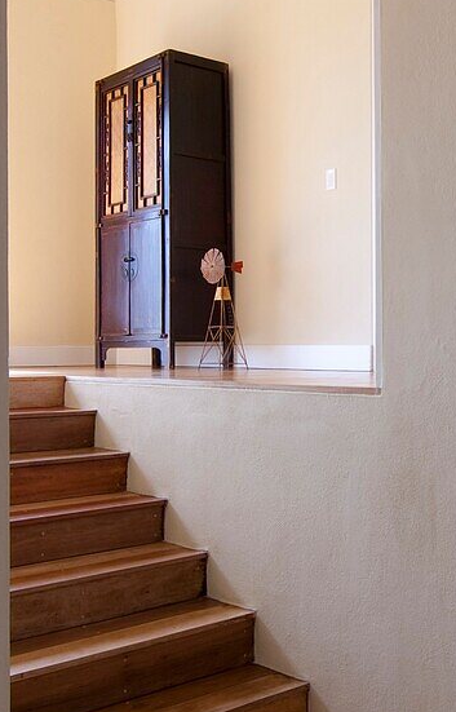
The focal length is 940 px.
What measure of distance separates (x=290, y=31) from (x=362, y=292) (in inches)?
62.3

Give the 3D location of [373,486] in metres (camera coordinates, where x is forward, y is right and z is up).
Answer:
(2.46, 0.38, -0.34)

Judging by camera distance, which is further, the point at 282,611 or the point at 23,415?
the point at 23,415

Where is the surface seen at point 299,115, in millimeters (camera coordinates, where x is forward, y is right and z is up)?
(5147, 394, 1332)

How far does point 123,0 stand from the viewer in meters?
6.65

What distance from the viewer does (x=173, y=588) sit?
3005 mm

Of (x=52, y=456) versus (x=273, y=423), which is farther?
(x=52, y=456)

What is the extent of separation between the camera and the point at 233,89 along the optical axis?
567 cm

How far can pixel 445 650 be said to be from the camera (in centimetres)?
227

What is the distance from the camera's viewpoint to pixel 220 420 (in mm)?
2990

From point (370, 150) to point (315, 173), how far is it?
0.48 m

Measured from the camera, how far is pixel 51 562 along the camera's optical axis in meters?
3.00

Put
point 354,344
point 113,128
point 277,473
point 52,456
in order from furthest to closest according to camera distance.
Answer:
point 113,128, point 354,344, point 52,456, point 277,473

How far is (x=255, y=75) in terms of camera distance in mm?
5474

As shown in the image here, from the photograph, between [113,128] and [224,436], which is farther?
[113,128]

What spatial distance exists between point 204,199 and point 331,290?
3.53ft

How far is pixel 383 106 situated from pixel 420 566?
3.86ft

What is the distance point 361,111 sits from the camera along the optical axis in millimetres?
4716

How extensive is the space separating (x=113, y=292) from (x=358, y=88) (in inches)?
82.4

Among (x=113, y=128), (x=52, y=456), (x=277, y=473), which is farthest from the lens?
(x=113, y=128)

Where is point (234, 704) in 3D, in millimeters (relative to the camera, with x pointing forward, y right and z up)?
(2558, 18, -934)

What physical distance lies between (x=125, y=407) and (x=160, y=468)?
333mm

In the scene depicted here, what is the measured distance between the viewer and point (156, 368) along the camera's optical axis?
5.54 m
